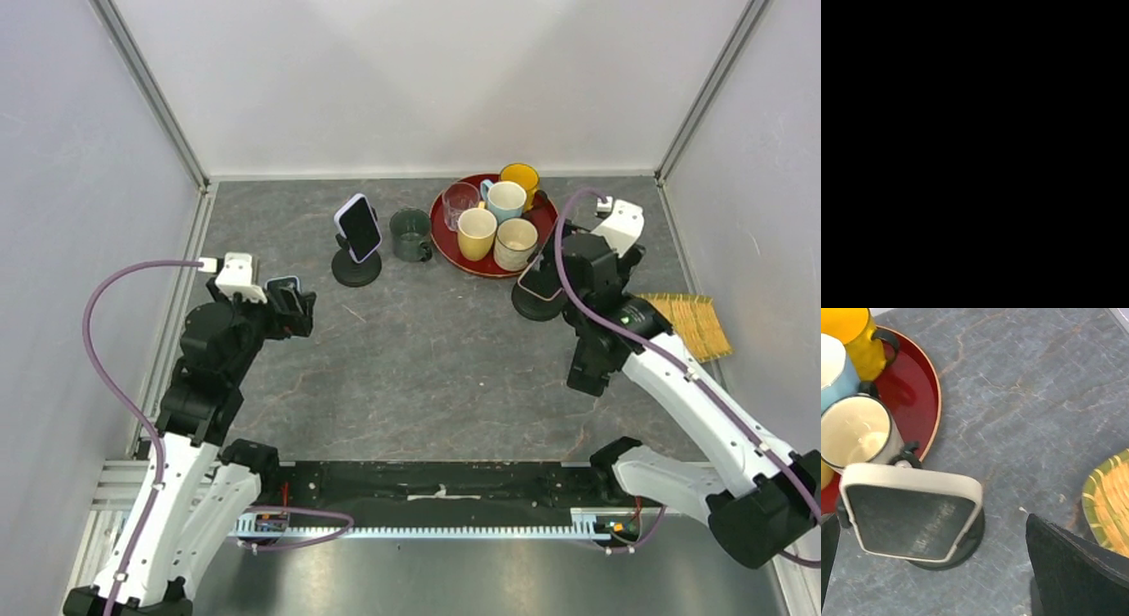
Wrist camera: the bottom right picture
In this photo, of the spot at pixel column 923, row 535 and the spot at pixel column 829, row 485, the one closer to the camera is the spot at pixel column 923, row 535.
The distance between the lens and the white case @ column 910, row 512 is 0.186 m.
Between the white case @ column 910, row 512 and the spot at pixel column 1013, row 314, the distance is 0.420 m.
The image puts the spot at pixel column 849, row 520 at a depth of 0.208 m.
